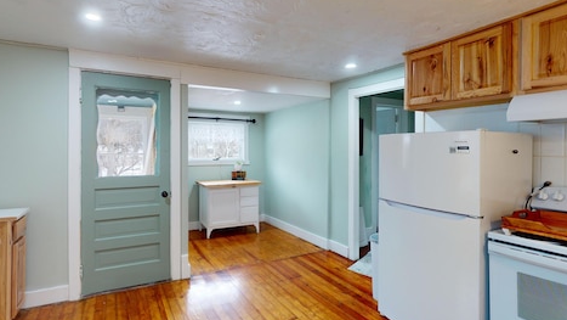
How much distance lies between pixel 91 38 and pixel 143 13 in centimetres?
70

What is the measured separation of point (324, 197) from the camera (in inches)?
170

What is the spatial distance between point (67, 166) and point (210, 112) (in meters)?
3.08

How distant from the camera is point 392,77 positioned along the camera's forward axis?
3.45 metres

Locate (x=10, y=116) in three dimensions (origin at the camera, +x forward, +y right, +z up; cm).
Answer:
(227, -227, 37)

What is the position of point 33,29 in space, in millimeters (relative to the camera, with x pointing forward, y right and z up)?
(2110, -1872, 970)

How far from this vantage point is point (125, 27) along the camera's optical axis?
2.17m

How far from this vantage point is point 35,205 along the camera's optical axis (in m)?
2.33

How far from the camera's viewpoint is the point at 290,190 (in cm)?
511

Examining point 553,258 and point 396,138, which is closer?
point 553,258

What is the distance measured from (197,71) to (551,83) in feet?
9.07

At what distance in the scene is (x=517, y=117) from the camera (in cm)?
217

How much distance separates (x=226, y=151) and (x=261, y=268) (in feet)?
8.63

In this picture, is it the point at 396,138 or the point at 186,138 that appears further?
the point at 186,138

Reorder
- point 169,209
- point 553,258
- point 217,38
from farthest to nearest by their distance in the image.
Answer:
point 169,209
point 217,38
point 553,258

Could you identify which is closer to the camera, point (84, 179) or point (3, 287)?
point (3, 287)

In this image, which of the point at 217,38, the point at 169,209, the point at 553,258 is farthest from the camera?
the point at 169,209

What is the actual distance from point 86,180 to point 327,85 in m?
3.09

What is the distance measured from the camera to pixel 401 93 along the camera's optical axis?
16.0ft

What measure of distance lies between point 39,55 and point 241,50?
1.73 meters

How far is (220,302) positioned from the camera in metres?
2.61

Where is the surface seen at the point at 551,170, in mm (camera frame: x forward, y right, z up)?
(2349, 1785, -90)

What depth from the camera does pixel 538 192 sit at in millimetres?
2294
